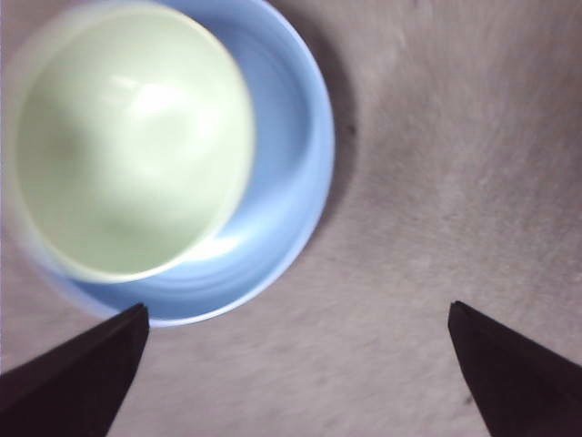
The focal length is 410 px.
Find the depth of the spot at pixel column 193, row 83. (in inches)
10 in

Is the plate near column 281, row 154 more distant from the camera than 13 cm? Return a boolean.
true

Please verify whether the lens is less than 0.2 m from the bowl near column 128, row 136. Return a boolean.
false

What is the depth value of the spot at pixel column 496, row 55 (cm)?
23 cm

